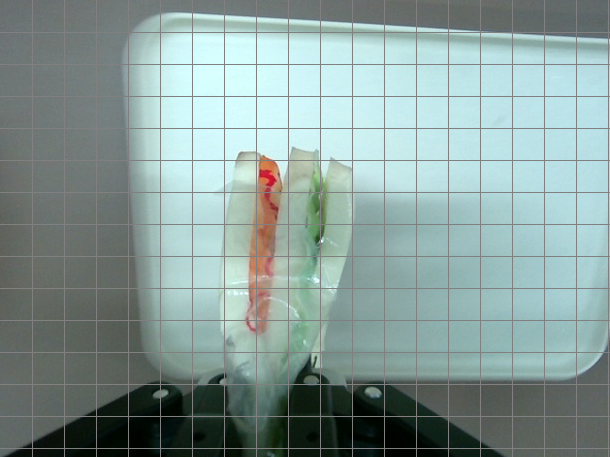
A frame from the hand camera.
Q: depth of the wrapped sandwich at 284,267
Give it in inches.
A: Around 4.8 in
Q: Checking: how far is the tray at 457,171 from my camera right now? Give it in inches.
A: Around 11.1 in
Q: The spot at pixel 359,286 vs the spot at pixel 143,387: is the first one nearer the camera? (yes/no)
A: No
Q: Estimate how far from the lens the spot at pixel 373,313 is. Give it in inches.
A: Around 12.0 in
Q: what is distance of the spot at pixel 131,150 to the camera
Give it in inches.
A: Around 10.5 in
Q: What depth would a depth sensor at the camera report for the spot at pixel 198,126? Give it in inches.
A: Around 10.4 in
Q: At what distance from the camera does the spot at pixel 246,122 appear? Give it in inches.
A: Around 10.5 in
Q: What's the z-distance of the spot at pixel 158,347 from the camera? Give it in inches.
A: Around 11.9 in
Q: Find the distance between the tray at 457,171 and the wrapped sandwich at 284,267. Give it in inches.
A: Around 8.3 in
